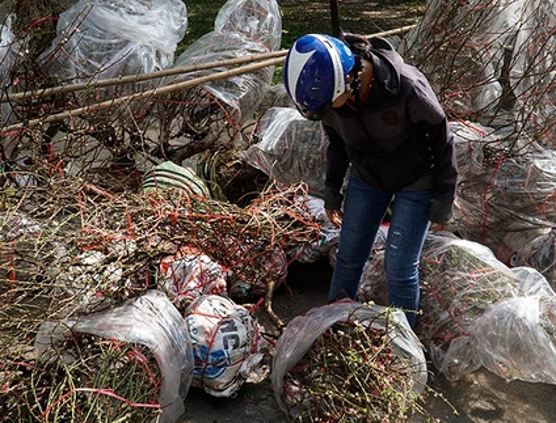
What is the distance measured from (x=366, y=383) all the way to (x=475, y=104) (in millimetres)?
1837

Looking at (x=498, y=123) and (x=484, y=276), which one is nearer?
(x=484, y=276)

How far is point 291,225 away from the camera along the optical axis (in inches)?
133

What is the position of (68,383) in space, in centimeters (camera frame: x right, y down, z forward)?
(-68, 56, 237)

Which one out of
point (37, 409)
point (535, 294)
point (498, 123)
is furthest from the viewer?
point (498, 123)

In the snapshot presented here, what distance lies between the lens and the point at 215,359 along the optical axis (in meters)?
2.69

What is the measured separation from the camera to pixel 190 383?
266cm

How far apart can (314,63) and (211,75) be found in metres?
1.81

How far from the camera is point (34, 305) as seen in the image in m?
2.50

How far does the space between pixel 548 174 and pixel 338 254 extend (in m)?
1.02

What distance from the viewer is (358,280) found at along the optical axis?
3.05 metres

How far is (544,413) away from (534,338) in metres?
0.40

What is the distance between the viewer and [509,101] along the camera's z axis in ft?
11.9

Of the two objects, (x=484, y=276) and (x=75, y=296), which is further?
(x=484, y=276)

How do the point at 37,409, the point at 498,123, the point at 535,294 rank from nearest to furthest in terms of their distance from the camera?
the point at 37,409 < the point at 535,294 < the point at 498,123

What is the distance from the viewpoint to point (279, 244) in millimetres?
3155

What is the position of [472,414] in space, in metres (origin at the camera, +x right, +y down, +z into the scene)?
(0.75, 0.78, 2.77)

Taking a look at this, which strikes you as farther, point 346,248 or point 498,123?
point 498,123

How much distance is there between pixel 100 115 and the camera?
388cm

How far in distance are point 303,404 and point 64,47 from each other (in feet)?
8.78

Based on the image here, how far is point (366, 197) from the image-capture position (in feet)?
9.32

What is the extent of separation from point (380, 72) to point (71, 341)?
1.39 meters

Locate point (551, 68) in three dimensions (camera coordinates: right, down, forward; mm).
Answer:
(1323, -692, 3414)
